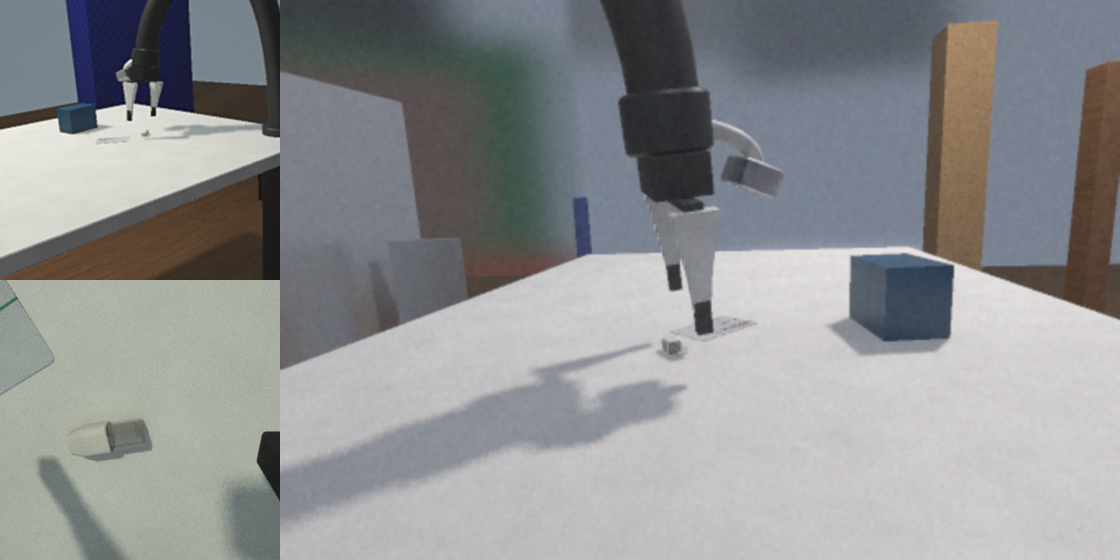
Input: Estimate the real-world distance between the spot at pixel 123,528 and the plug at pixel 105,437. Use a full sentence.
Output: As the crow flies, the spot at pixel 123,528 to the plug at pixel 105,437 is 6.0 centimetres.
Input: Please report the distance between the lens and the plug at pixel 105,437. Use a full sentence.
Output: The image puts the plug at pixel 105,437 at a depth of 14.5 centimetres.
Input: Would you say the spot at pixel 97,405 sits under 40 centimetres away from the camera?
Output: Yes
